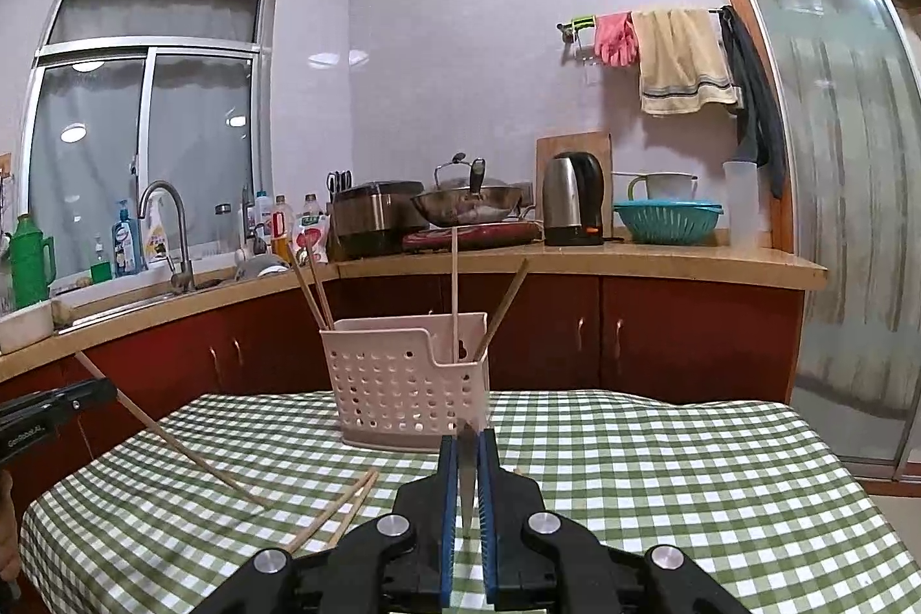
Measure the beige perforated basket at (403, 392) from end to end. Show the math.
Physical size ≈ 15.7 cm
Edge pixels: (402, 316), (408, 450)
Apparent size = √((408 − 402)² + (450 − 316)²) = 134 px
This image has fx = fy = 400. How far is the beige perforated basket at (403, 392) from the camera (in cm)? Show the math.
Distance = focal length × physical size / apparent size = 400 × 15.7 / 134 = 46.9 cm
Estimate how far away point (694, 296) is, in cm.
58.0
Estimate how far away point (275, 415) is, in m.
0.564
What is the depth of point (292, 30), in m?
1.262
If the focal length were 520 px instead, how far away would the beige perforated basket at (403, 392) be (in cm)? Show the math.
Distance = focal length × physical size / apparent size = 520 × 15.7 / 134 = 60.9 cm
